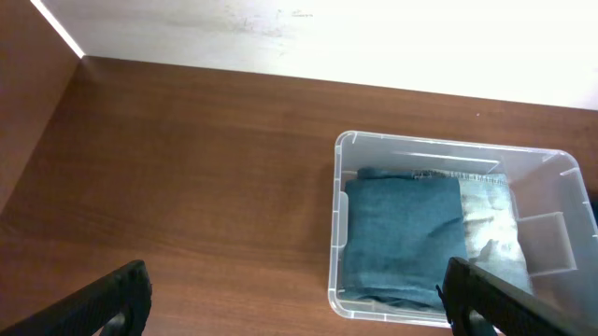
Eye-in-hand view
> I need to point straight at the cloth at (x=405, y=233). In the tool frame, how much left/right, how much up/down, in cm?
right: 16.6 centimetres, down: 23.1 centimetres
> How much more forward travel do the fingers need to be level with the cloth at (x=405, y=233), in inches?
around 12.4 inches
